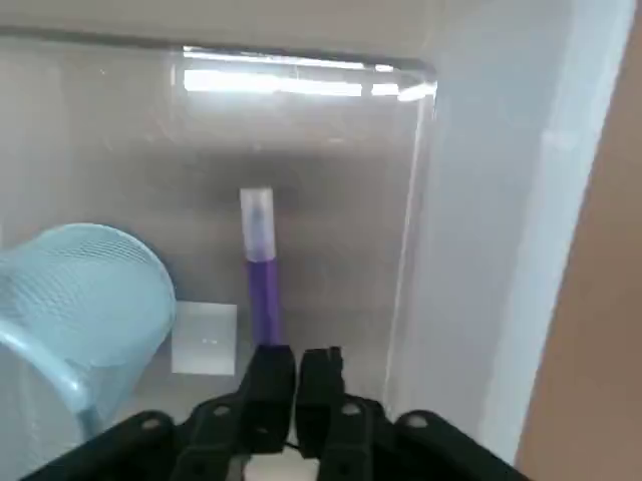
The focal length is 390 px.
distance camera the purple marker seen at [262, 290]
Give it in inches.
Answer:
Maybe 8.2 inches.
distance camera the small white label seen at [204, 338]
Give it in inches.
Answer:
Maybe 8.6 inches.
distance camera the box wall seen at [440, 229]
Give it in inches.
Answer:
Maybe 8.4 inches.
